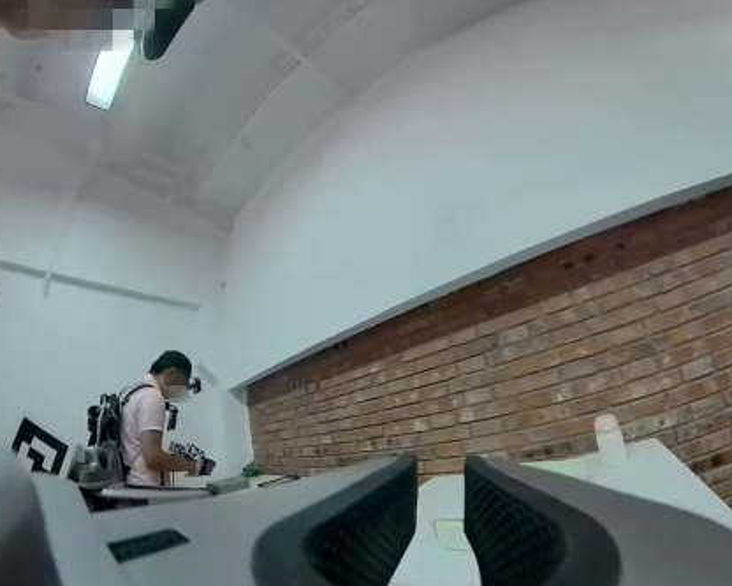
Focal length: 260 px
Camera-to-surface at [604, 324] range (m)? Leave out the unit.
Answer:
0.599
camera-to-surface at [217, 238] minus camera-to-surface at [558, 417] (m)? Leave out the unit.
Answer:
2.076
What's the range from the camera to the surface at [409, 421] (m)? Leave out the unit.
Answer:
0.999
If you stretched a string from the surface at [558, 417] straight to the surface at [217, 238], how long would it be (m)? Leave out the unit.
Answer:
3.100
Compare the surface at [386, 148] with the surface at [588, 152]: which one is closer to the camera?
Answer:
surface at [588, 152]
